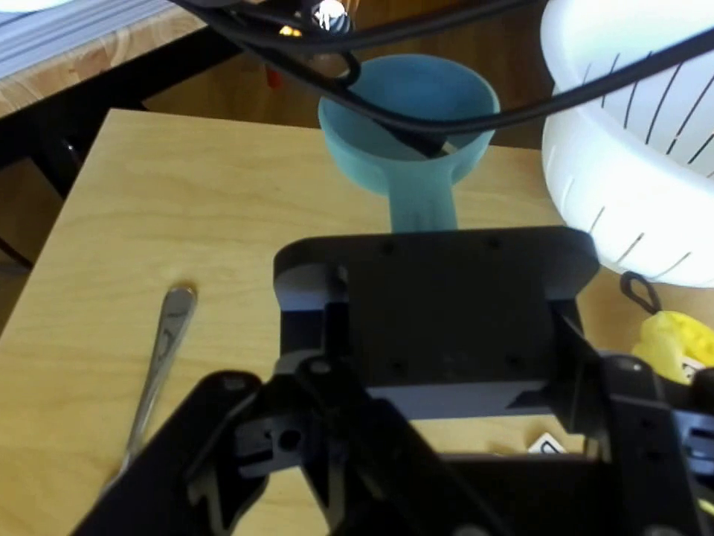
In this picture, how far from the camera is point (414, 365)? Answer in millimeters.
~137 millimetres

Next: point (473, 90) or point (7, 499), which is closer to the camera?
point (473, 90)

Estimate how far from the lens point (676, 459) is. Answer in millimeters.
~88 millimetres

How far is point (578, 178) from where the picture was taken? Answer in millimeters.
~360 millimetres

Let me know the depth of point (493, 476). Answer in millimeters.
~93 millimetres

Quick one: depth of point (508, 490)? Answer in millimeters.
~89 millimetres

